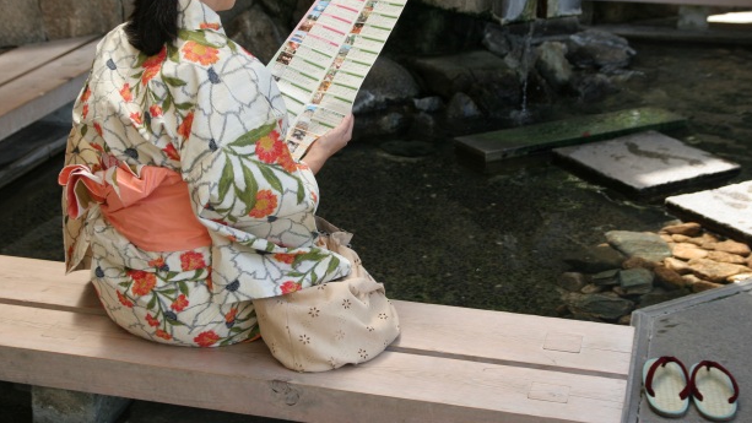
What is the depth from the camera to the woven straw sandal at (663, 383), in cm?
306.2
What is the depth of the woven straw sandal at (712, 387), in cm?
304.3
